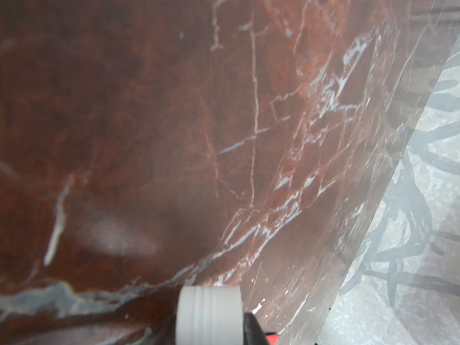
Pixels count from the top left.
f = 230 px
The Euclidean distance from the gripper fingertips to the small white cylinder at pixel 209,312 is 2 cm.
